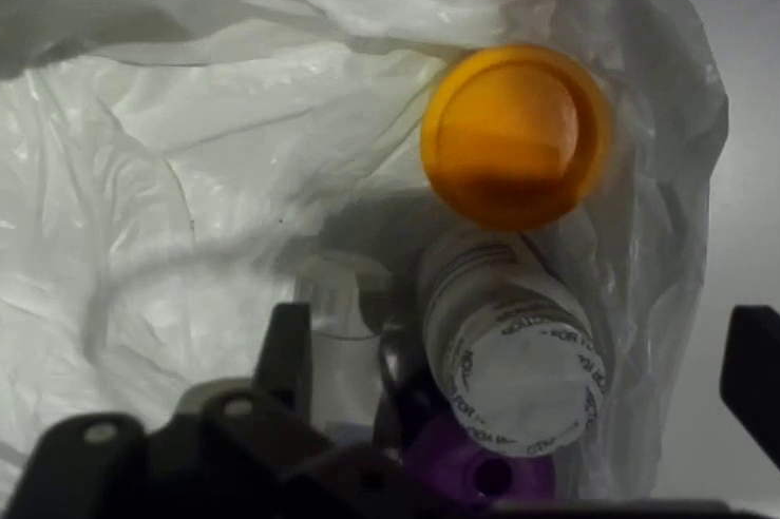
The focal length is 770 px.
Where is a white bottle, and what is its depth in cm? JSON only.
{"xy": [519, 364], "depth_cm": 19.9}
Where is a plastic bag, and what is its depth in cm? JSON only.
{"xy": [63, 87], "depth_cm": 25.2}
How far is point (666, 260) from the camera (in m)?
0.22
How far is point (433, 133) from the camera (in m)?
0.21
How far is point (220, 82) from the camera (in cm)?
25.4
